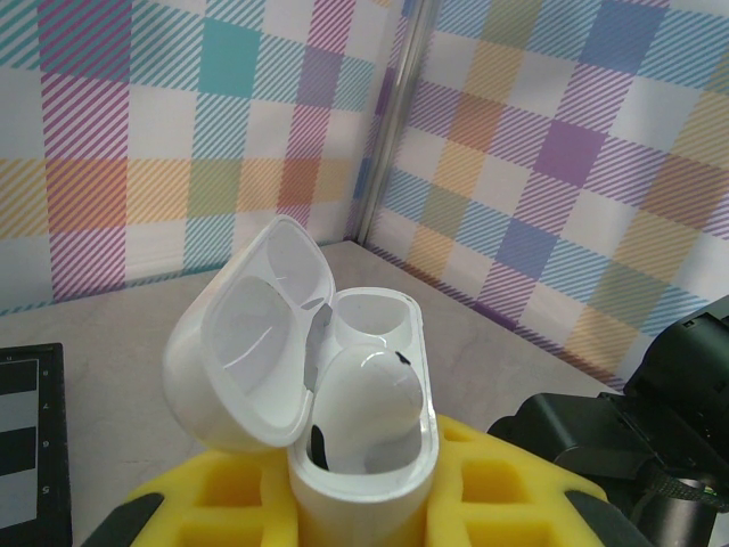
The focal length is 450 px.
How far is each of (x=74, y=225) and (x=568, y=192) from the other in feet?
2.381

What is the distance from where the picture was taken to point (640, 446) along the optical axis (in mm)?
211

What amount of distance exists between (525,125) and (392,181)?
28.8 cm

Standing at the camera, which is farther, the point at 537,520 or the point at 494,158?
the point at 494,158

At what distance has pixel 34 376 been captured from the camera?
373 millimetres

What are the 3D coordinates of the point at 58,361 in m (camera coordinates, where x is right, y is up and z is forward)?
(-0.266, -0.077, 0.393)

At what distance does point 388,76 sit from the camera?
2.805 ft

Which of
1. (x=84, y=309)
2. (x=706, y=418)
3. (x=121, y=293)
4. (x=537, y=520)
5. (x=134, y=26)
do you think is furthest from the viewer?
(x=121, y=293)

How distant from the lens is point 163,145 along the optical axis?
569mm

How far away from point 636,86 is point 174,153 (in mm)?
669

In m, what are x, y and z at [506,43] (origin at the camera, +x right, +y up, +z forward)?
(0.253, 0.394, 0.756)

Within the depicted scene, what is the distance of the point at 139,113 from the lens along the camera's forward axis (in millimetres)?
528

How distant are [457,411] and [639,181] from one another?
459 mm

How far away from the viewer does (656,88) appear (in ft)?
2.111

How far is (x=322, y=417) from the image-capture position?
0.062 meters

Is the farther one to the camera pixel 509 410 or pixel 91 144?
pixel 509 410

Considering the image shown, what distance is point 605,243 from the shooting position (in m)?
0.722
